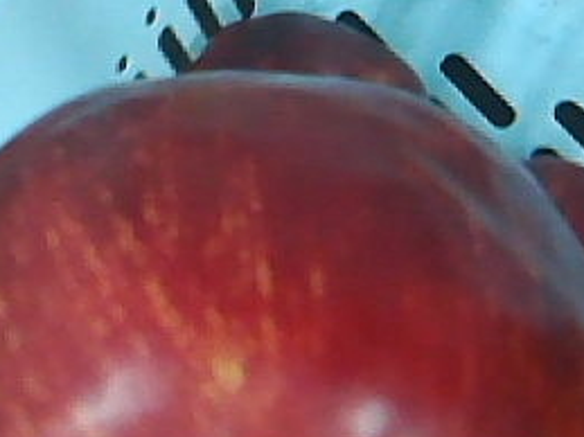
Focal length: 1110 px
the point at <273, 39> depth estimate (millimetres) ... 320
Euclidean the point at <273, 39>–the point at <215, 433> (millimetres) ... 242
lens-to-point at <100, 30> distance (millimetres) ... 289
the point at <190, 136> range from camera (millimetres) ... 102
